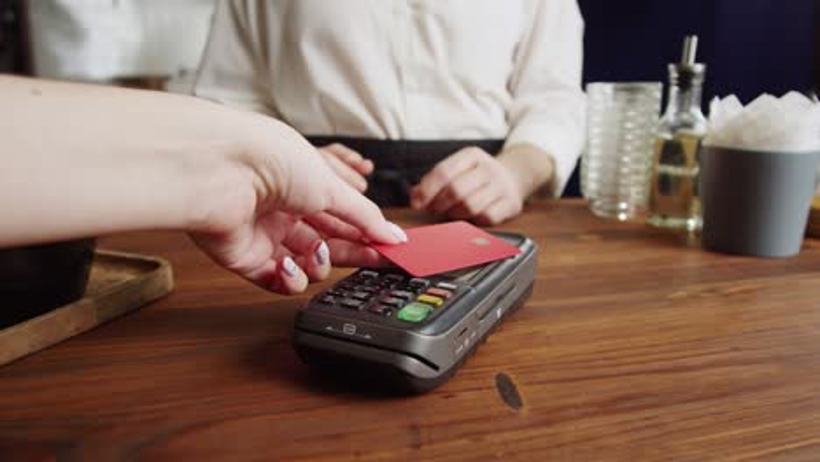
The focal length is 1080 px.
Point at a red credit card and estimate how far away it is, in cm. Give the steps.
Pixel: (445, 249)
Edge pixels: (379, 252), (514, 245)
Size in the image = √((514 − 379)² + (252 − 245)²) = 135 px
True size ≈ 9.3 cm
Depth = focal length × true size / size in the image = 1080 × 9.3 / 135 = 74.4 cm
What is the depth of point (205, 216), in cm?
66.0
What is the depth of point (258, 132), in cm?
65.8
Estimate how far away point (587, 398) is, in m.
0.64
